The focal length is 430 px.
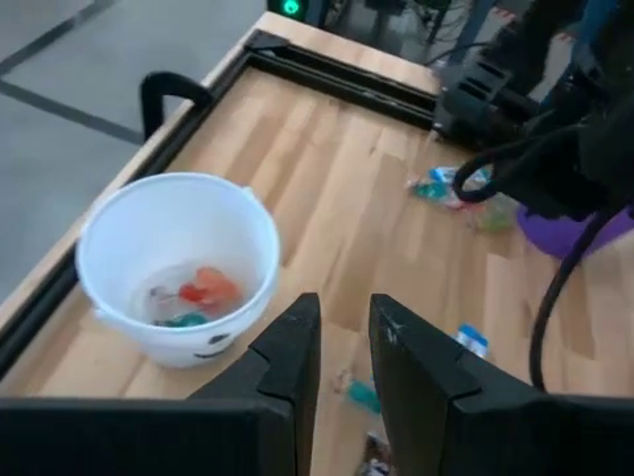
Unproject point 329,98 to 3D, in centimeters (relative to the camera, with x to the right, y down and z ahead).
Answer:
(1.9, -21.9, 67.3)

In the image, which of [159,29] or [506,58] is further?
[159,29]

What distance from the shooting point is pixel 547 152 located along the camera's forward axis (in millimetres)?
257

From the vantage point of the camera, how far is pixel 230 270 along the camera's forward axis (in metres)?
0.41

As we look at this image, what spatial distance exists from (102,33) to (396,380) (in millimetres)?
2575

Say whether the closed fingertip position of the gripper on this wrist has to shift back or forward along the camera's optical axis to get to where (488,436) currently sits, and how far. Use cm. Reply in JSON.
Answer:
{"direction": "back", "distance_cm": 5.9}

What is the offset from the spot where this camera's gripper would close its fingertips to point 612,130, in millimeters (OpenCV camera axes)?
(125, -69, 84)

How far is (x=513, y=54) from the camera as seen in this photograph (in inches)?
21.32

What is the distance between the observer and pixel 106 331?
385mm

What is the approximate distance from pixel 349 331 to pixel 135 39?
7.467ft

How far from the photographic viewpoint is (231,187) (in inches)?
14.38

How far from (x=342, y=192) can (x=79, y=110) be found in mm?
1673

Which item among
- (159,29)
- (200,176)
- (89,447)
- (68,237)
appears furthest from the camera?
(159,29)

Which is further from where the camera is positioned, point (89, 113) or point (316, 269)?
point (89, 113)

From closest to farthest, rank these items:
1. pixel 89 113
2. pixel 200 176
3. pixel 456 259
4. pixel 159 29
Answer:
pixel 200 176 → pixel 456 259 → pixel 89 113 → pixel 159 29

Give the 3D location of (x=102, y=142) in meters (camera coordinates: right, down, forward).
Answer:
(-0.862, -0.384, 1.694)

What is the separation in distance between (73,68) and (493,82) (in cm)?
201.5

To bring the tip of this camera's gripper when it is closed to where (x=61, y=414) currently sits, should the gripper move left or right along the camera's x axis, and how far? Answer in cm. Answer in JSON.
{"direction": "left", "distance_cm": 2.9}

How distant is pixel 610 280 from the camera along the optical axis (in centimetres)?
55.9

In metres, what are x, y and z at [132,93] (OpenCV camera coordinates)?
(-0.836, -0.655, 1.917)

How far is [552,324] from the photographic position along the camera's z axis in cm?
49.6

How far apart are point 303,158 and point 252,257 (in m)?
0.23

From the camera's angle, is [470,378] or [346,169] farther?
[346,169]

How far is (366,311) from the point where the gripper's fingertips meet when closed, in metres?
0.35

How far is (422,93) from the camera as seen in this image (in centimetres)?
70.3

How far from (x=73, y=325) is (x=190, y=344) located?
0.15 metres

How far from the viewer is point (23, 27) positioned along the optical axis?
205.2cm
